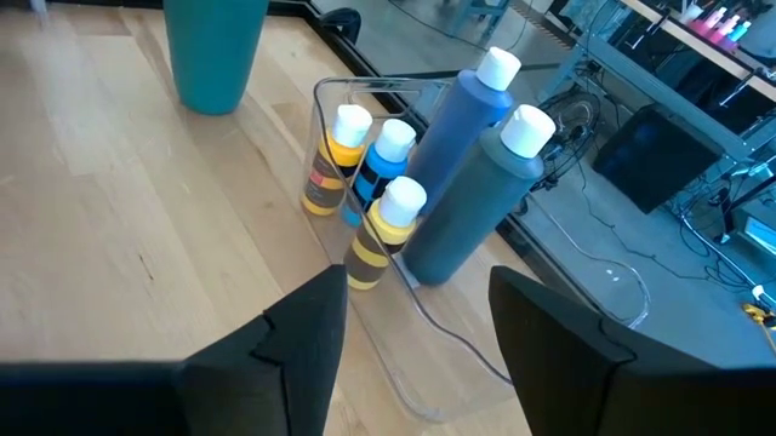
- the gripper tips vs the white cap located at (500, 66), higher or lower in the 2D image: lower
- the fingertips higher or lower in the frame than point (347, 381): higher
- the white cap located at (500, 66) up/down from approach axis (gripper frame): up by 2 in
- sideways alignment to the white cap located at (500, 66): right by 3 in
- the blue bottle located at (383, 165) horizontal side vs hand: left
